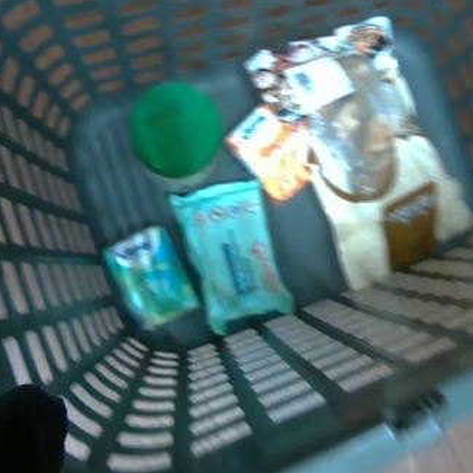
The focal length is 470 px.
Operator: If the small blue-green pack at column 142, row 261 started tipping sideways toward the teal wipes pack at column 219, row 212, which side of the small blue-green pack at column 142, row 261, right or left as the camera sees it, would need a brace?
Robot: Right
Operator: Pushing the teal wipes pack at column 219, row 212 in a straight line until it touches the small blue-green pack at column 142, row 261: which way does the teal wipes pack at column 219, row 212 travel in the camera's view, left or right?
Robot: Left
